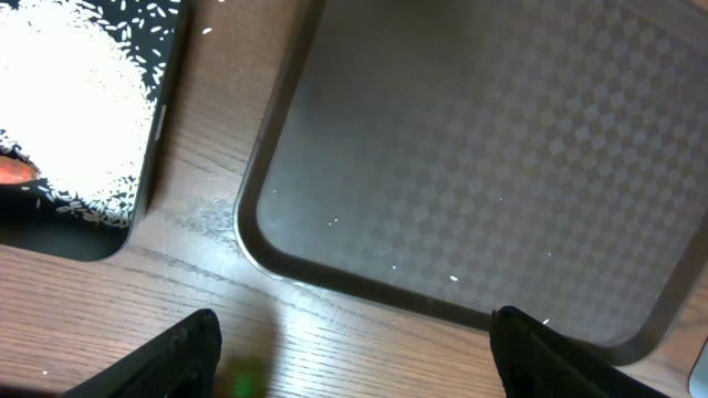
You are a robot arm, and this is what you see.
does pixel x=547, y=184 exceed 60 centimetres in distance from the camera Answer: no
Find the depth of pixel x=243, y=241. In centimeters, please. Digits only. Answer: 26.7
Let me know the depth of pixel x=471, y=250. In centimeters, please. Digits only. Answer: 30.0
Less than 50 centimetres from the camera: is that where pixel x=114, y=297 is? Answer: yes
